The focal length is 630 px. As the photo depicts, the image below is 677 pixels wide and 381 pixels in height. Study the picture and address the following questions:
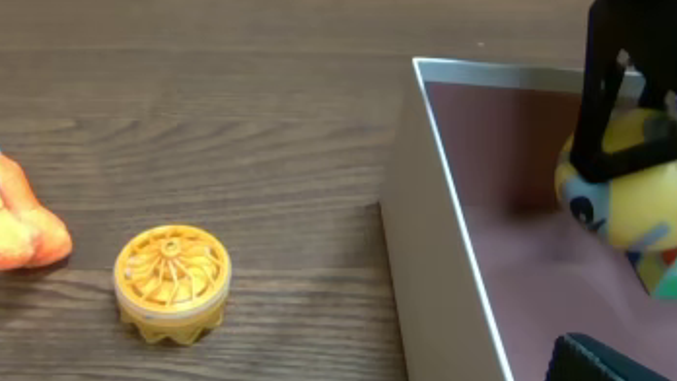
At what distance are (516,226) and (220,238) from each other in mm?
159

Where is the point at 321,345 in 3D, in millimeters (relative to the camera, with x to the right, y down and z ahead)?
(-8, 67, 287)

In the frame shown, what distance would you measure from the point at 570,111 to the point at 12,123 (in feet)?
1.041

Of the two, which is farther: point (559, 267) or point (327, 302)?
point (559, 267)

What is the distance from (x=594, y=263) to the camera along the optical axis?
1.146ft

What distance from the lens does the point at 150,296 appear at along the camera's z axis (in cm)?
26.1

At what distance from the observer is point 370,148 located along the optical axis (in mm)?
396

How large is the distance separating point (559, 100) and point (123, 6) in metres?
0.348

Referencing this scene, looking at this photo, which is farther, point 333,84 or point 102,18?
point 102,18

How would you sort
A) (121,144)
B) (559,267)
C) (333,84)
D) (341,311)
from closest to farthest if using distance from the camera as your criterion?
1. (341,311)
2. (559,267)
3. (121,144)
4. (333,84)

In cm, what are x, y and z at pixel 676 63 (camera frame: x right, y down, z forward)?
(10.6, -4.1, 21.6)

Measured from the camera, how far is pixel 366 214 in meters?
0.352

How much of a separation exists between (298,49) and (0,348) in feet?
0.992

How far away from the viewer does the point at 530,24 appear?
0.551 metres

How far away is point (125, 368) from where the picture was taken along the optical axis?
0.261m

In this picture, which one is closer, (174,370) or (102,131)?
(174,370)

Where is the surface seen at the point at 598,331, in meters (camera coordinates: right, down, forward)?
(0.117, 0.063, 0.316)

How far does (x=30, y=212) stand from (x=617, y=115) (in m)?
0.256

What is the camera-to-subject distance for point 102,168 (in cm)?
34.8

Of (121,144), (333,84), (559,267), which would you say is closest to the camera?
(559,267)

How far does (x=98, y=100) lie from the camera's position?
1.294 ft

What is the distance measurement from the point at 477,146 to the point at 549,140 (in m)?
0.037

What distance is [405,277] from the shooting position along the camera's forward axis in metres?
0.293
